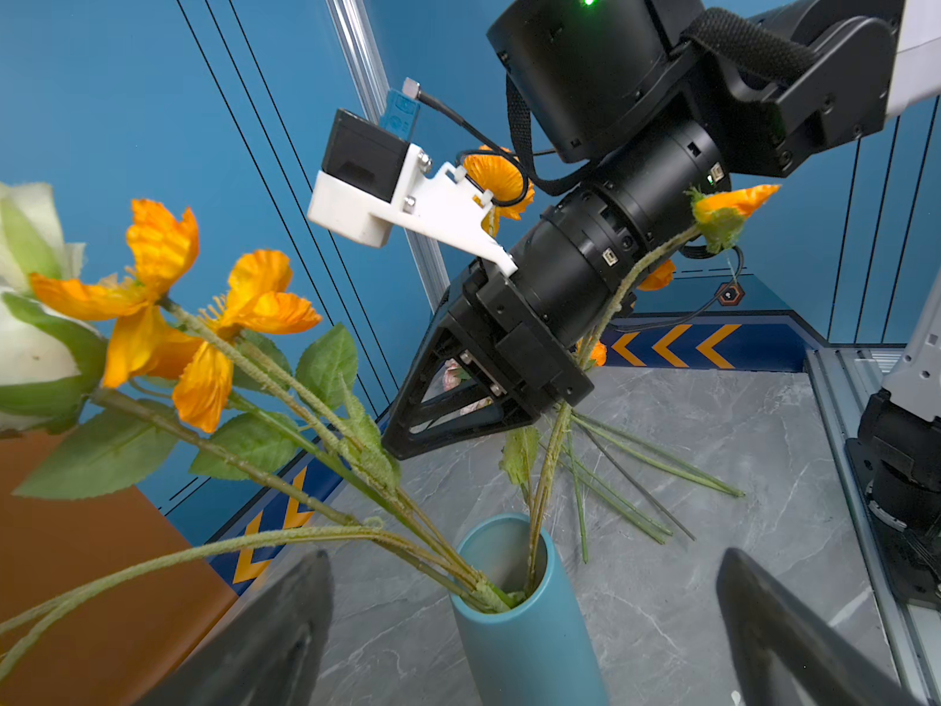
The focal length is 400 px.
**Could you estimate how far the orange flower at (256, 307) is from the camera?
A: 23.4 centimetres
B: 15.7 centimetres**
B

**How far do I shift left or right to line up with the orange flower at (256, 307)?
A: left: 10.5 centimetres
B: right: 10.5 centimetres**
A

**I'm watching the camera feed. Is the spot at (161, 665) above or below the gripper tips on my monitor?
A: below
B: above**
A

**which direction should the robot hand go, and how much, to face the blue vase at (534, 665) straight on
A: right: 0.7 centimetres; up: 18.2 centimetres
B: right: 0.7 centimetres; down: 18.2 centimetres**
B

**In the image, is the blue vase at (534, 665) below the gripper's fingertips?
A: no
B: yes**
B

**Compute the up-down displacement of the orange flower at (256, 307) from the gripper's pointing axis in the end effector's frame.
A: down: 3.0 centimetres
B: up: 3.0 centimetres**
B

